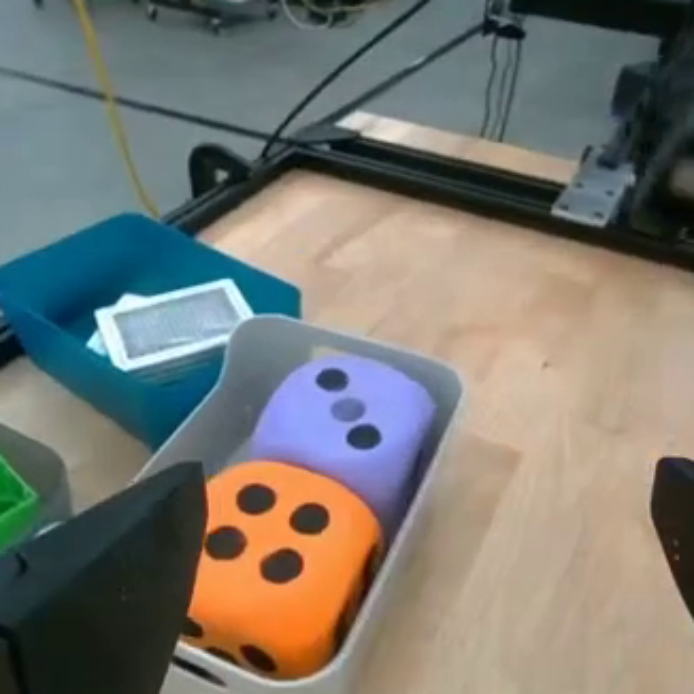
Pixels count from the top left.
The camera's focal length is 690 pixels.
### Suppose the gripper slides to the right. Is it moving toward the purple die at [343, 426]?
nope

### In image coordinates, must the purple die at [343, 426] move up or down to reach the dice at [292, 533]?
down

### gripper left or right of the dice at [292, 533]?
right

